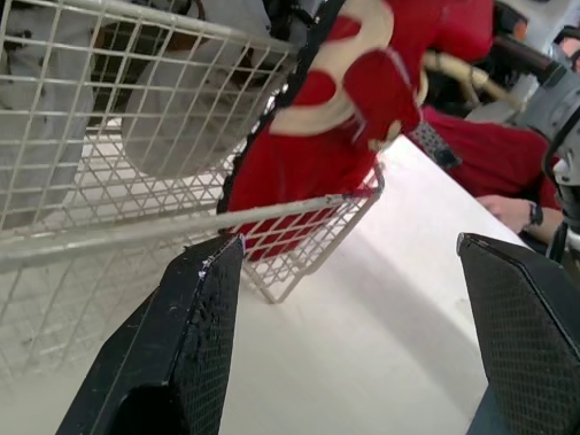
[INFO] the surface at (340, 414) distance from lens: 259 millimetres
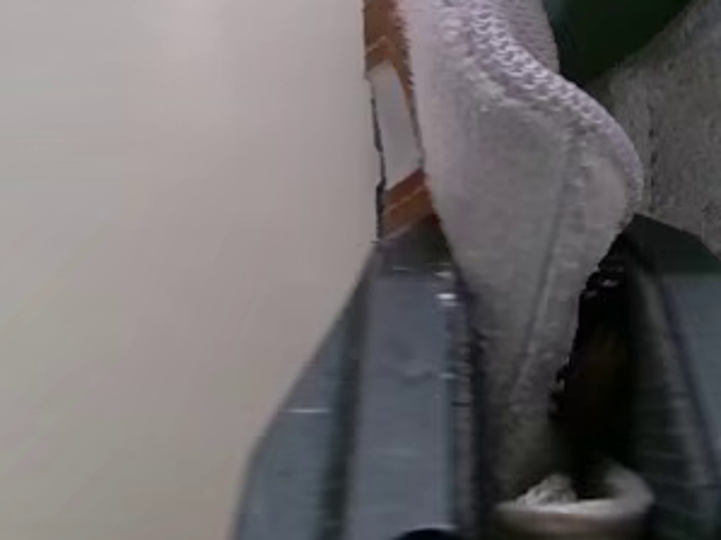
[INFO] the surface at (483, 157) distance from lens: 73 millimetres
